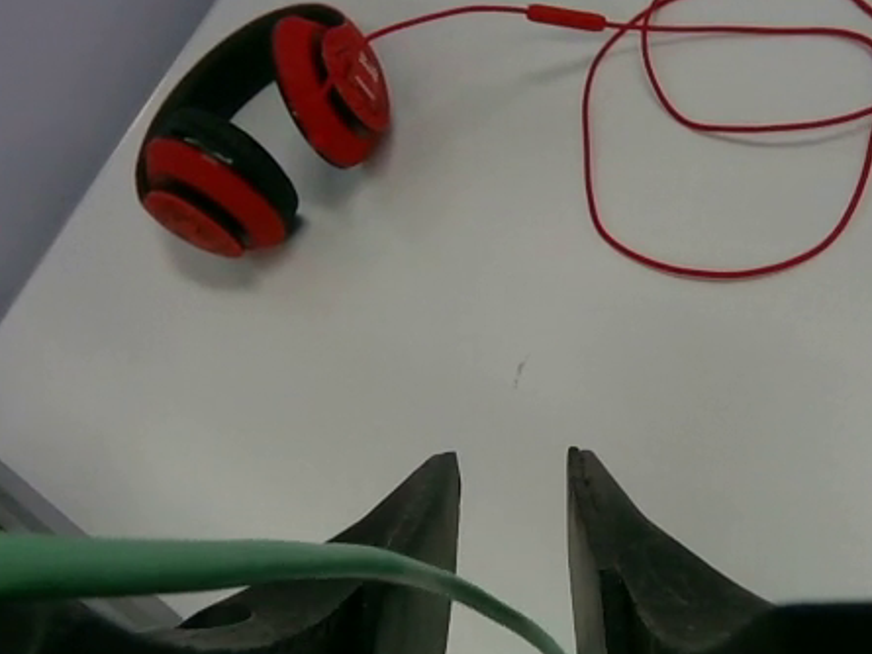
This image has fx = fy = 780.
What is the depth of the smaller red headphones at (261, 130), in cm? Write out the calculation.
Real size ≈ 15.8 cm
Edge pixels: (166, 228), (359, 31)
Size in the image = √((359 − 166)² + (228 − 31)²) = 276 px
Depth = focal length × real size ÷ size in the image = 780 × 15.8 ÷ 276 = 44.7 cm
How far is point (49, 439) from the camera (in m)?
0.498
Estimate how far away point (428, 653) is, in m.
0.109
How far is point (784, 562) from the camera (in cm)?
29.1
